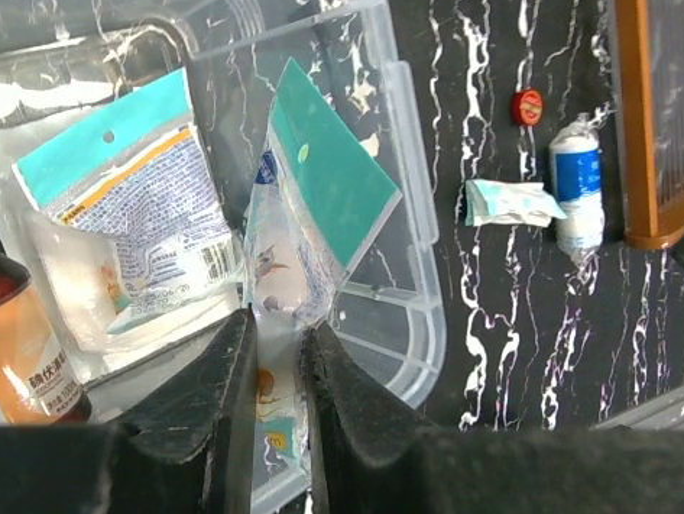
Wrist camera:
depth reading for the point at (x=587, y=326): 52.4 cm
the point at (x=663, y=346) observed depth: 63.2 cm
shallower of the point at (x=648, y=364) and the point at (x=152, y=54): the point at (x=152, y=54)
